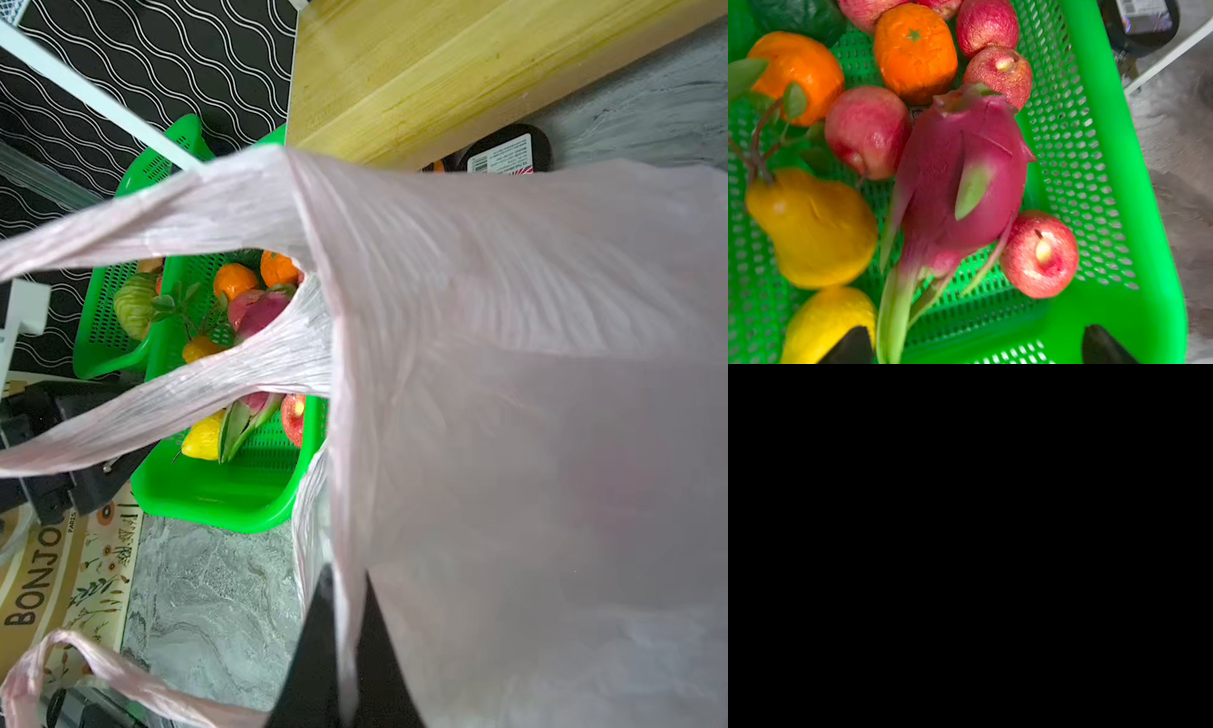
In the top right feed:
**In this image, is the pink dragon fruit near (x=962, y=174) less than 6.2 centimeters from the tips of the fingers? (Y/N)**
N

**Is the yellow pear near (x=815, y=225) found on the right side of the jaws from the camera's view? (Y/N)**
N

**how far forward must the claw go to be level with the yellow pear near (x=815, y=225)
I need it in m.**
0.074 meters

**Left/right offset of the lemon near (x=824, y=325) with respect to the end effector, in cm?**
9.4 centimeters left

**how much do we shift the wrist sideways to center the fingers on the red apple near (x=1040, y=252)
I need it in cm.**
4.5 centimeters right

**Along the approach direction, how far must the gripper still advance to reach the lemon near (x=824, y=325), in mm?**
57 millimeters

